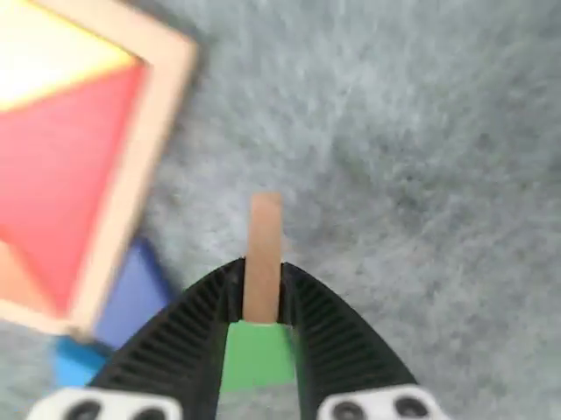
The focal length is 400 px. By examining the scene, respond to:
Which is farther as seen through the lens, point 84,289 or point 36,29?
point 84,289

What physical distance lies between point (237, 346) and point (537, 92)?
133 mm

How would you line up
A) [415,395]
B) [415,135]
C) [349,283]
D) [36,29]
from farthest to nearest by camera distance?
[349,283]
[415,135]
[36,29]
[415,395]

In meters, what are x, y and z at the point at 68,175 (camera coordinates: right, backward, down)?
(-0.063, -0.121, -0.009)

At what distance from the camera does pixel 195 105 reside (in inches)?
4.82

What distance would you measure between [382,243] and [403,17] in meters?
0.073

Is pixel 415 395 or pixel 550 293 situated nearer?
pixel 415 395

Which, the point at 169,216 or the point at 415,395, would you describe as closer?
the point at 415,395

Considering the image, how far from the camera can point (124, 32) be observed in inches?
4.14

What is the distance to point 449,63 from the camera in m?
0.116

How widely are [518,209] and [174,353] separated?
120mm

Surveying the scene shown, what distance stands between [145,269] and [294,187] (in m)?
0.060

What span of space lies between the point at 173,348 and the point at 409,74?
9.8cm

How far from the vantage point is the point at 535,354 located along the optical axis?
0.164 m

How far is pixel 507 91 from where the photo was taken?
0.120 m

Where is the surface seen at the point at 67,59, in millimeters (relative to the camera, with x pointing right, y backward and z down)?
(-56, -108, -40)

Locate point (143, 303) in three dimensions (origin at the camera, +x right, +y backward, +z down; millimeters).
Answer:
(-48, -145, 36)

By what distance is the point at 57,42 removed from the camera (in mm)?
106

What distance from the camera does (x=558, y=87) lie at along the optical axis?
0.119 meters

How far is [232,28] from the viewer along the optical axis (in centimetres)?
11.3

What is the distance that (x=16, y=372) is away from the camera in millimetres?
169

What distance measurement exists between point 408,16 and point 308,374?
0.097 meters

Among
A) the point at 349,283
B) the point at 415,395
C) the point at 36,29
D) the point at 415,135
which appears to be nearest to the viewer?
the point at 415,395
